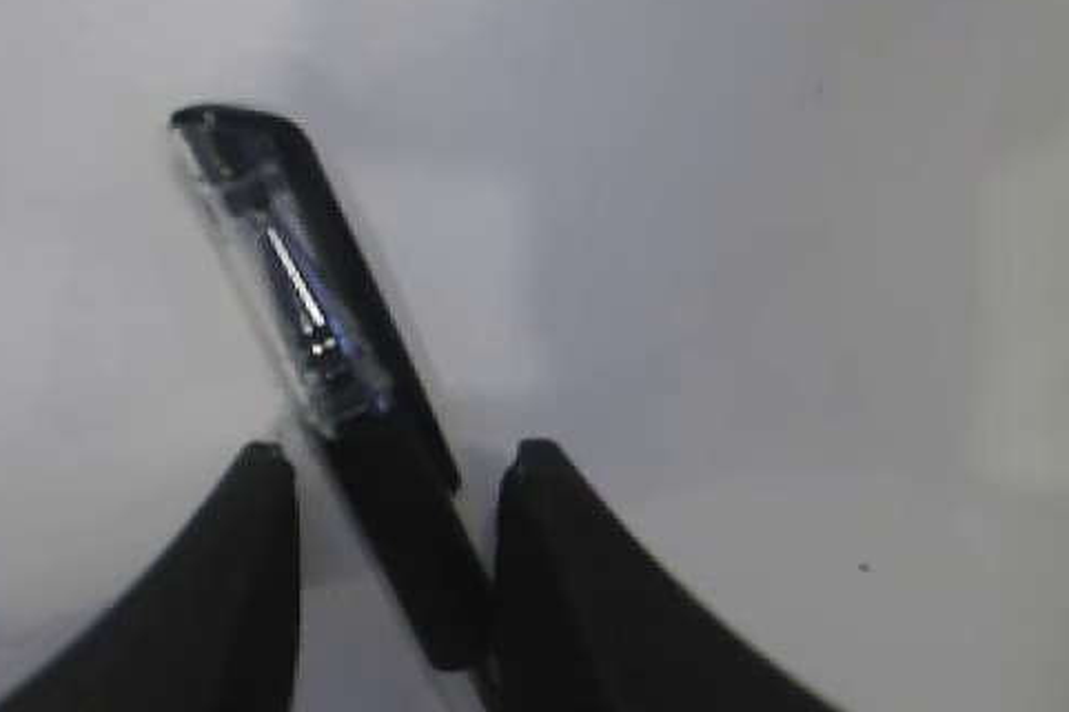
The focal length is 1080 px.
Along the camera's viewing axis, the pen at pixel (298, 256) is 11.9 centimeters out.
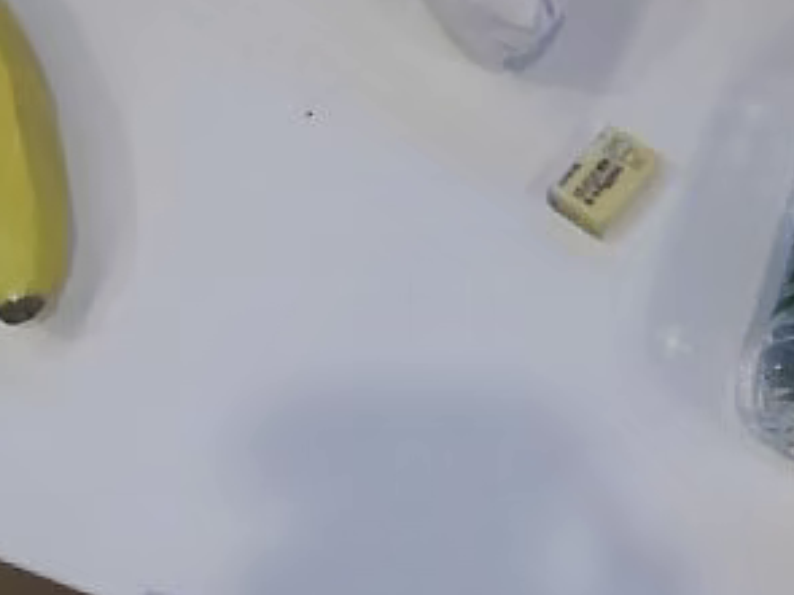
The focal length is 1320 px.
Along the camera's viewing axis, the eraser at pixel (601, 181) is 41.8 centimeters out.
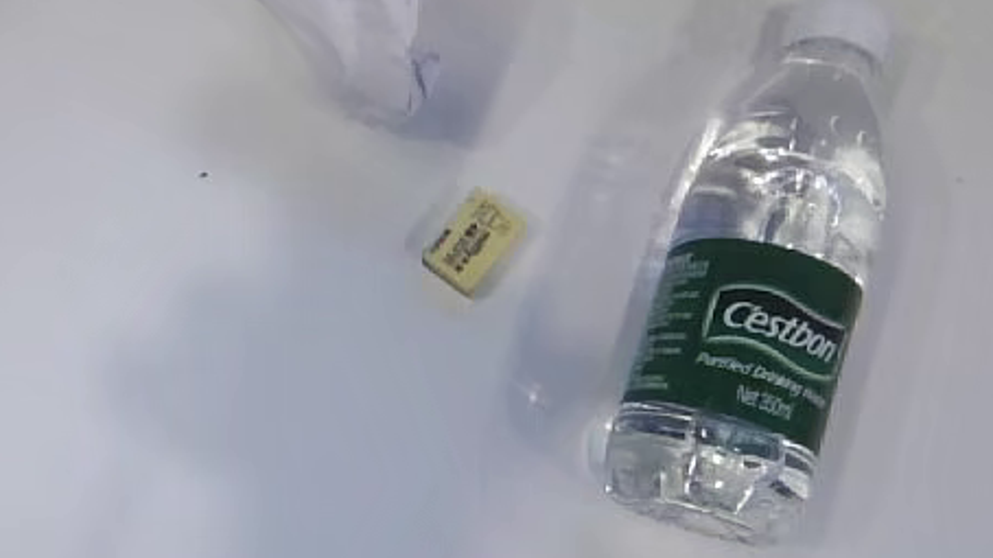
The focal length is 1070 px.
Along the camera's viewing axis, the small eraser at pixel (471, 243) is 37.2 centimeters out.
